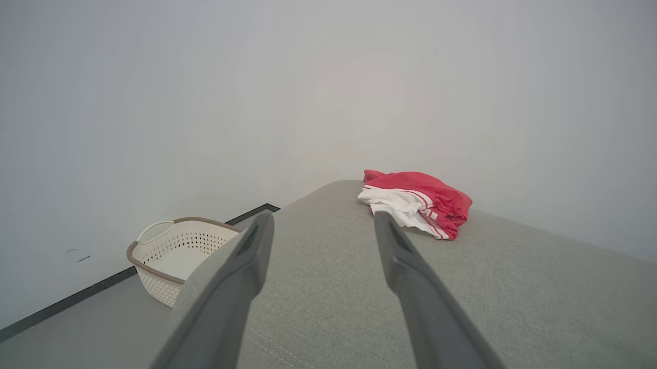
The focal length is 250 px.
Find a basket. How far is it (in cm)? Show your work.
Pixel: (177, 256)
Edge pixels: (143, 283), (203, 218)
Size in pixels = sqrt((203 - 143)^2 + (283 - 218)^2) = 88 px
Real size: about 25.1 cm
Distance from the camera = focal length * real size / size in pixels = 250 * 25.1 / 88 = 71.3 cm
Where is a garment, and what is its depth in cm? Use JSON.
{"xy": [418, 201], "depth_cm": 42.3}
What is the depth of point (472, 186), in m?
0.709
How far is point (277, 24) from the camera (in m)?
0.796
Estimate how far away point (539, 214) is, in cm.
65.8
